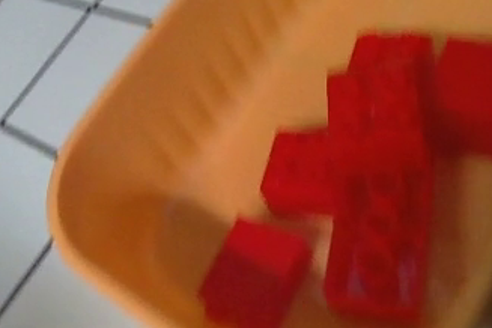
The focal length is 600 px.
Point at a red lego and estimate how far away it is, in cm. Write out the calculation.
Pixel: (253, 279)
Edge pixels: (231, 324), (277, 229)
Size in pixels = √((277 - 231)² + (324 - 229)²) = 106 px
Real size ≈ 4.2 cm
Depth = focal length · real size / size in pixels = 600 · 4.2 / 106 = 23.8 cm
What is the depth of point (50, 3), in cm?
42.3
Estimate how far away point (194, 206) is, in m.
0.279
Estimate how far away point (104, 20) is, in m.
0.386
